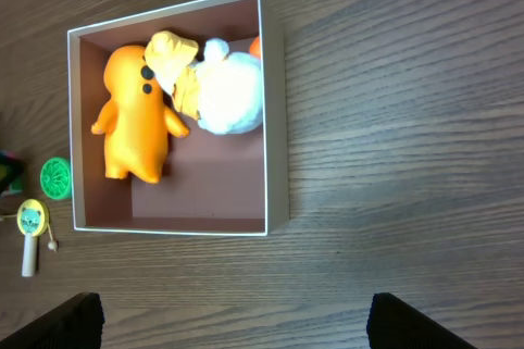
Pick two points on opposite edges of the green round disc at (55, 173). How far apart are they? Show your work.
Real span ≈ 5.1 cm
Endpoints: (55, 158), (55, 199)
Apparent span = 199 − 158 = 41 px
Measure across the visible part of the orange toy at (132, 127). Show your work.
Real span ≈ 11.9 cm
Endpoints: (104, 74), (160, 177)
Apparent span = √((160 − 104)² + (177 − 74)²) = 117 px
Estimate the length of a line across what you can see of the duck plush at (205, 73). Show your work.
Real span ≈ 7.4 cm
Endpoints: (198, 123), (210, 39)
Apparent span = √((210 − 198)² + (123 − 39)²) = 85 px
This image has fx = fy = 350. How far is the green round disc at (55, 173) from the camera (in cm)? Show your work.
Depth = focal length × real span / apparent span = 350 × 5.1 / 41 = 43.5 cm
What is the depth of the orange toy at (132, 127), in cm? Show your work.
Depth = focal length × real span / apparent span = 350 × 11.9 / 117 = 35.6 cm
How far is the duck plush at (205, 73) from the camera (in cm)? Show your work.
Depth = focal length × real span / apparent span = 350 × 7.4 / 85 = 30.5 cm
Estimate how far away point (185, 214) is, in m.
0.396
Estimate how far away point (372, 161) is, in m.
0.325
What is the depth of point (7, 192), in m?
0.473
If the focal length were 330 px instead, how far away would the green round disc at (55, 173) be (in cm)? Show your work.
Depth = focal length × real span / apparent span = 330 × 5.1 / 41 = 41.0 cm
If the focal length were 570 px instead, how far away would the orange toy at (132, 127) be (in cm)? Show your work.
Depth = focal length × real span / apparent span = 570 × 11.9 / 117 = 58.0 cm
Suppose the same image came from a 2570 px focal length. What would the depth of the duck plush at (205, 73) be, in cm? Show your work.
Depth = focal length × real span / apparent span = 2570 × 7.4 / 85 = 223.7 cm
